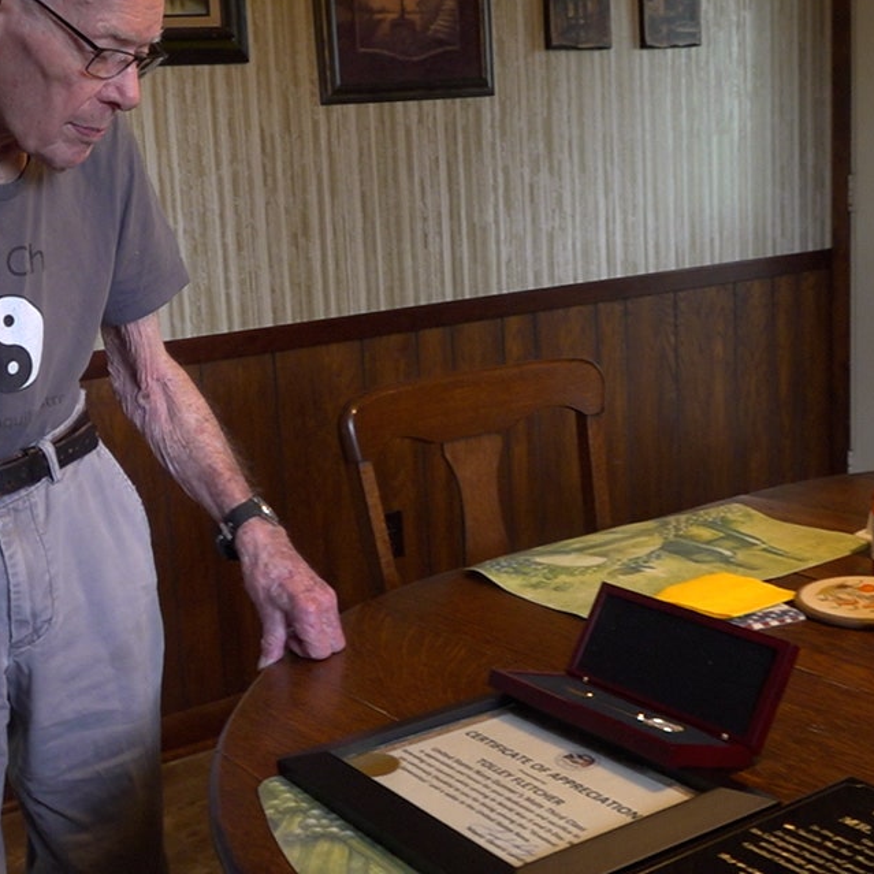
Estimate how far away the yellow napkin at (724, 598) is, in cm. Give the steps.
Edges: (655, 596), (794, 594)
Real size ≈ 14.8 cm
Apparent size = √((794 − 655)² + (596 − 594)²) = 139 px
Focal length ≈ 1380 px
Depth = focal length × real size ÷ apparent size = 1380 × 14.8 ÷ 139 = 146.9 cm
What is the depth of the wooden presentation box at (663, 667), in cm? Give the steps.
Edges: (494, 672), (757, 758)
Real size ≈ 22.3 cm
Apparent size = √((757 − 494)² + (758 − 672)²) = 277 px
Depth = focal length × real size ÷ apparent size = 1380 × 22.3 ÷ 277 = 111.1 cm
